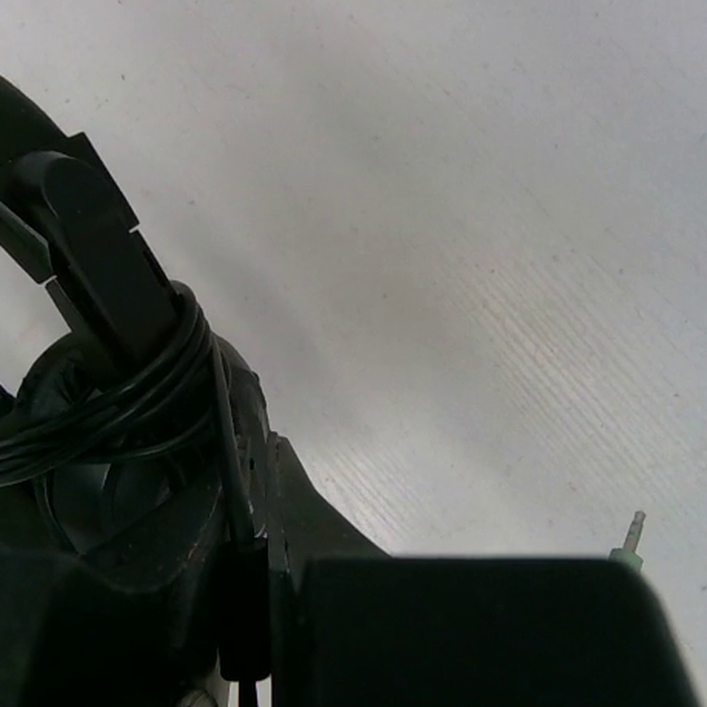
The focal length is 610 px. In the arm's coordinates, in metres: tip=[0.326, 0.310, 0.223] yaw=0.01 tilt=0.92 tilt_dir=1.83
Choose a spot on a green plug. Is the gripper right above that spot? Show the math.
Green plug: pixel (627, 547)
Spot straight below the gripper: (381, 406)
Error right in the picture ~ 0.128 m
Error up in the picture ~ -0.070 m
Picture right, in the arm's axes = (cos(yaw), sin(yaw)) = (cos(0.01), sin(0.01)) = (1.000, 0.010)
Picture up, in the arm's axes = (-sin(yaw), cos(yaw)) = (-0.010, 1.000)
Move = error right * picture right + error up * picture up = 0.128 * (1.000, 0.010) + (-0.070) * (-0.010, 1.000) = (0.129, -0.069) m
Target = tip + move = (0.326, 0.310) + (0.129, -0.069) = (0.455, 0.241) m
Distance to move = sqrt(0.129**2 + (-0.069)**2) = 0.146 m
Lined up (within 0.02 m)? 0.146 >= 0.02, so no
